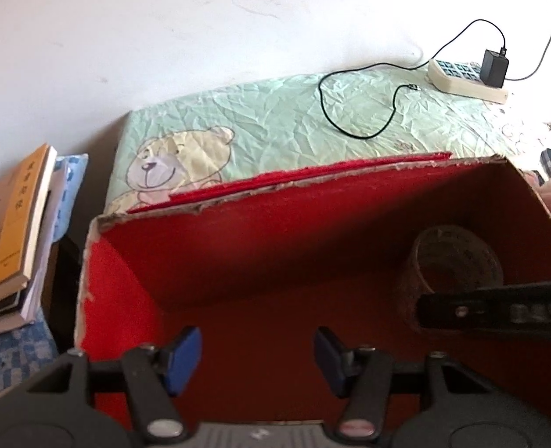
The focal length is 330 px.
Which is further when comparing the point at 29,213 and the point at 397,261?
the point at 29,213

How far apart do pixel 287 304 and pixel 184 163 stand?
0.781 feet

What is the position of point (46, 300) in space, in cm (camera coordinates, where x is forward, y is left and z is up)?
(31.4, 27.5, -8.6)

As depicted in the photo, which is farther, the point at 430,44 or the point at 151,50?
the point at 430,44

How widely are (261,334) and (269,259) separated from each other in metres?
0.07

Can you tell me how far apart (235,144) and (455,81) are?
0.41 metres

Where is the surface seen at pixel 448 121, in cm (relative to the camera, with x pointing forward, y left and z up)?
(45.1, -27.4, 16.8)

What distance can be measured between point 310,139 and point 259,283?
23.6 centimetres

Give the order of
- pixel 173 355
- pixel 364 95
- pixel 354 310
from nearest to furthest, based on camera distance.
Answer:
pixel 173 355 → pixel 354 310 → pixel 364 95

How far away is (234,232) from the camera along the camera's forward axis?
0.684 feet

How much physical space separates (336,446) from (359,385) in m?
0.03

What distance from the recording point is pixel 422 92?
1.666ft

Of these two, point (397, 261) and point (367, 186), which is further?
point (397, 261)

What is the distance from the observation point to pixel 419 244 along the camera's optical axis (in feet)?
0.79

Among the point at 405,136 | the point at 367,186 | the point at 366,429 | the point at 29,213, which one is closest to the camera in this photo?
the point at 366,429

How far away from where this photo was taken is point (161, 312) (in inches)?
10.41

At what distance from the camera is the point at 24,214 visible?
0.32 meters

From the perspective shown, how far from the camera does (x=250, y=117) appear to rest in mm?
466

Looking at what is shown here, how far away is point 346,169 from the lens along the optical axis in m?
0.19

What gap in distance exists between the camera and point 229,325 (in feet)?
0.86

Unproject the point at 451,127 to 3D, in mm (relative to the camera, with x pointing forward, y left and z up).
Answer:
(440, -271, 154)

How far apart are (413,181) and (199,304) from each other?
0.645 ft

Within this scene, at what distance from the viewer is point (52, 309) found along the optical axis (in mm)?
340
